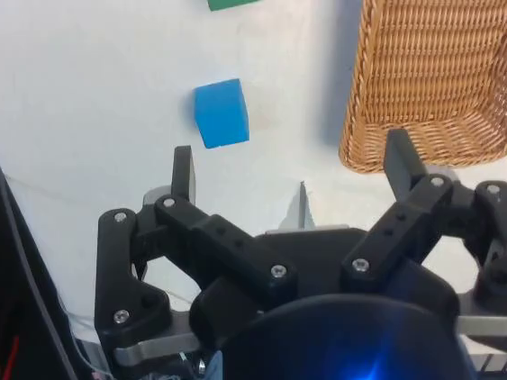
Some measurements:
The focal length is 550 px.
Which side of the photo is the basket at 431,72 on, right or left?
right

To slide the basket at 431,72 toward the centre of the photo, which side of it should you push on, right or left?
right

